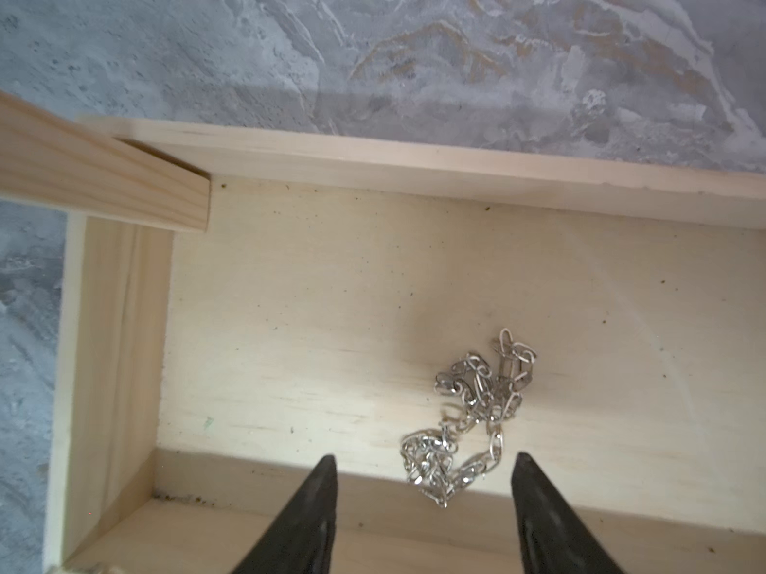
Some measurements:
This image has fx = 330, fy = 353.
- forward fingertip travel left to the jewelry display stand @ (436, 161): 1.9 in.
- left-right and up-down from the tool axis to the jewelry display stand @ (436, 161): Right by 0.1 in, up by 2.9 in.
